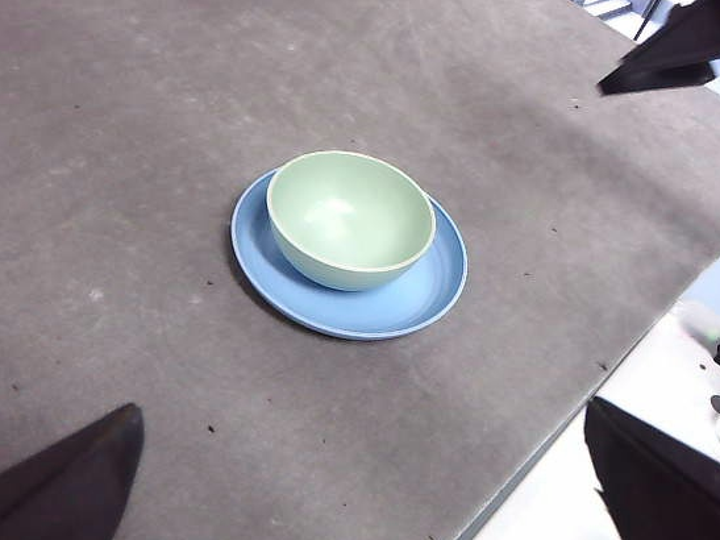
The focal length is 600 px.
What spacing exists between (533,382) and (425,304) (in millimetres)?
105

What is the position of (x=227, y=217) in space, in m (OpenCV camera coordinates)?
(-0.115, -0.045, 0.520)

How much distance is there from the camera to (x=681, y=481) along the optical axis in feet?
0.288

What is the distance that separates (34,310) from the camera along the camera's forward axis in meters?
0.421

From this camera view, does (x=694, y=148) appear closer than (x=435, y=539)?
No

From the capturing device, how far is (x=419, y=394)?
443mm

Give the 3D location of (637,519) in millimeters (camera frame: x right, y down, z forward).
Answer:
(47, 42, 101)

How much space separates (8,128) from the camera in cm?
53.2

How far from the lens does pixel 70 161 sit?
0.522 m

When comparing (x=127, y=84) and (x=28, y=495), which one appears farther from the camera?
(x=127, y=84)

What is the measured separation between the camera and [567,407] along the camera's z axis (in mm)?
465

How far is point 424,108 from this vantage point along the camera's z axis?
2.304 feet

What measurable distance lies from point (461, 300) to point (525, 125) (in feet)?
1.032

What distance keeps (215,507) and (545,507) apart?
0.220 metres

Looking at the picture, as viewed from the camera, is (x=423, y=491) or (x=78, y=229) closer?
(x=423, y=491)

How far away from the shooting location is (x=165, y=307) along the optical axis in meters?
0.444

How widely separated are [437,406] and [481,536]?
0.303 ft

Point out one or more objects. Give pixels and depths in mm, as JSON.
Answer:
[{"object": "dark grey tabletop", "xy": [95, 154], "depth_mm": 534}]
